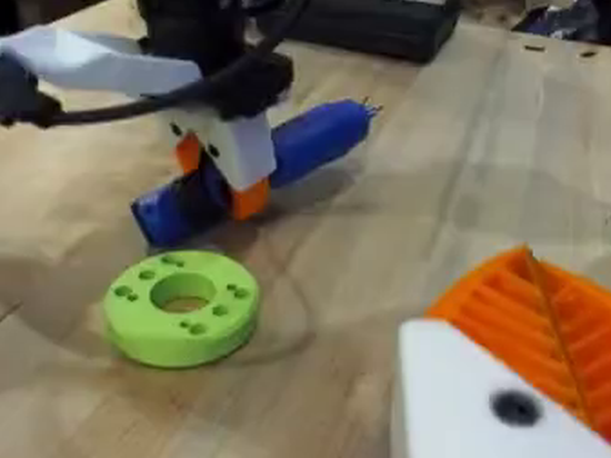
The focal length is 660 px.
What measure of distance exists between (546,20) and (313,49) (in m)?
0.868

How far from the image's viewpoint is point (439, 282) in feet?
1.469

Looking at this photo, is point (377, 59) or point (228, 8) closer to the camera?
point (228, 8)

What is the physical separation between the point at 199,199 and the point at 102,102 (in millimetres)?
263

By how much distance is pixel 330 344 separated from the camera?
396mm

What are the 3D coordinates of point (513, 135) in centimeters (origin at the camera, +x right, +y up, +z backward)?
(20.6, 9.2, -63.8)

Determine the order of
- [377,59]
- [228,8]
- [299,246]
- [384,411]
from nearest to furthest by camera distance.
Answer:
[384,411]
[228,8]
[299,246]
[377,59]

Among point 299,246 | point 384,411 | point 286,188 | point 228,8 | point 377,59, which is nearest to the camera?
point 384,411

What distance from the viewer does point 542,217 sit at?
51.8 centimetres

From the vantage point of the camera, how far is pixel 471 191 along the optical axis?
547 millimetres

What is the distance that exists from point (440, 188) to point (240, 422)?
0.286m

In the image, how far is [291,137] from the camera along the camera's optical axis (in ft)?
1.692

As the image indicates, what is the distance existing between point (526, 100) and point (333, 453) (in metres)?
0.511

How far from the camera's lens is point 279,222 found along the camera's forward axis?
50.2 centimetres

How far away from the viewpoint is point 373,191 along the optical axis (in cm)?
54.3

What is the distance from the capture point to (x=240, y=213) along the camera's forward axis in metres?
0.476

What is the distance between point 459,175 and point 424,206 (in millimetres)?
65

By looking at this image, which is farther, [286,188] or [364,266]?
[286,188]

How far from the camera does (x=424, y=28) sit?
0.765 metres

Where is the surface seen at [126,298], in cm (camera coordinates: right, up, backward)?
(-10.4, -4.1, -39.8)

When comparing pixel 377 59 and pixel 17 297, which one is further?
pixel 377 59

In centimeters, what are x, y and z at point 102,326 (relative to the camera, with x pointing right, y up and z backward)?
(-12.0, -5.8, -40.8)

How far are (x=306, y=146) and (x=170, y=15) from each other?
0.166 meters
